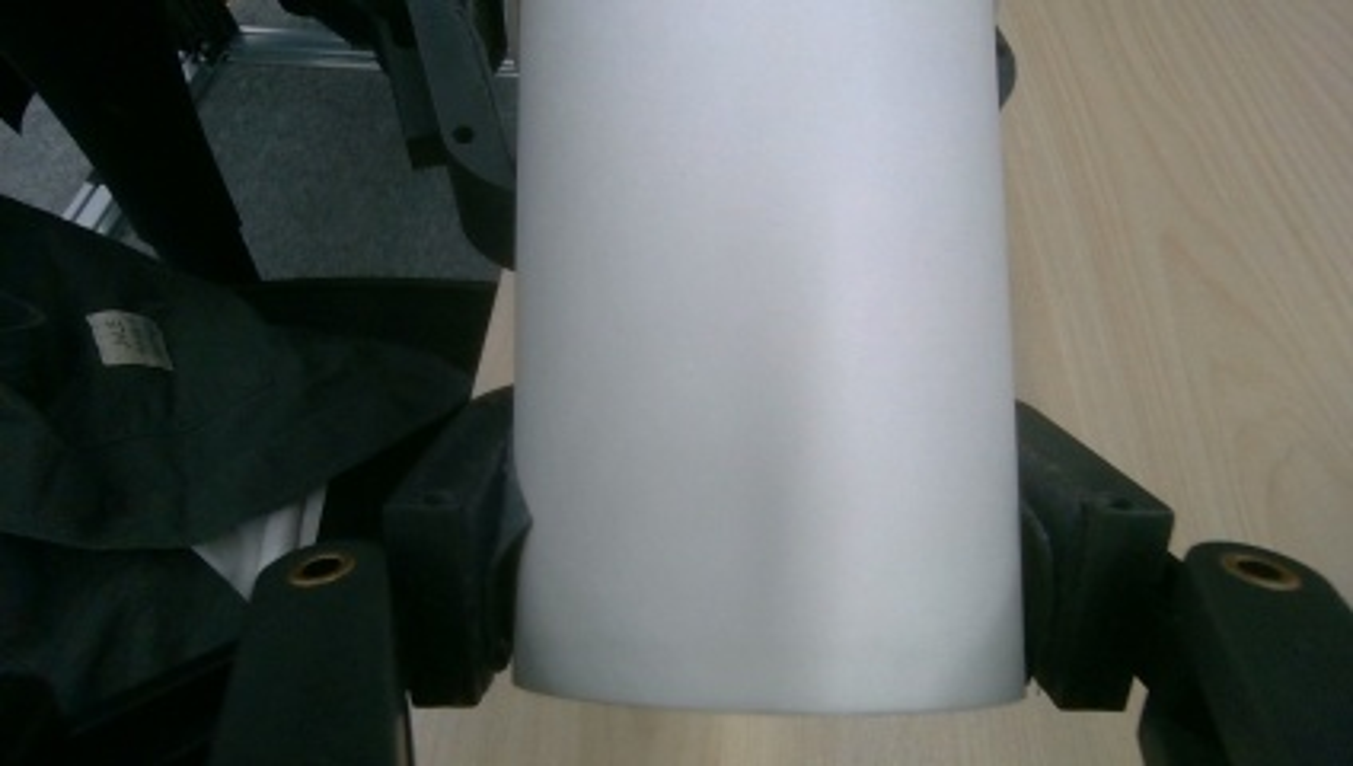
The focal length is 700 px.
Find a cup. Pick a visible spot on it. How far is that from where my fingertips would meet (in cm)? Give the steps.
Where the fingertips would meet: at (730, 423), depth ~ 11.2 cm
Cup: at (767, 320), depth ~ 6.8 cm
Ahead = object depth - fingertip depth = 6.8 - 11.2 = -4.4 cm
Right of the fingertips ~ 0.0 cm
Down from the fingertips ~ -1.3 cm
Total distance = sqrt(ahead**2 + right**2 + down**2) = sqrt((-4.4)**2 + 0.0**2 + (-1.3)**2) = 4.6 cm
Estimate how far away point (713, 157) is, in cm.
6.9
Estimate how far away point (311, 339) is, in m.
0.356
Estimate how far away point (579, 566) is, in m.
0.072
